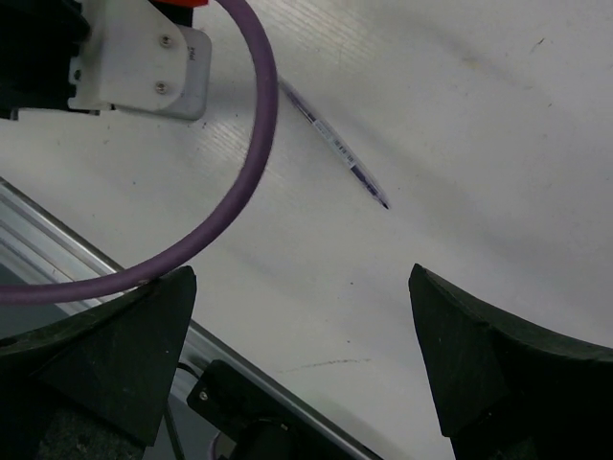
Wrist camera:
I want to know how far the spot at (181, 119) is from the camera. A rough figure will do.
That's 18 cm.

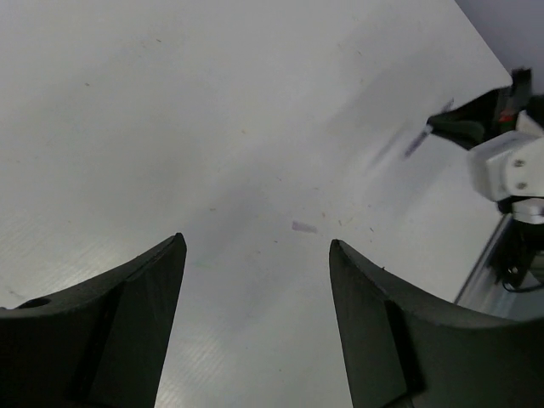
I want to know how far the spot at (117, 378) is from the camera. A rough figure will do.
That's 9 cm.

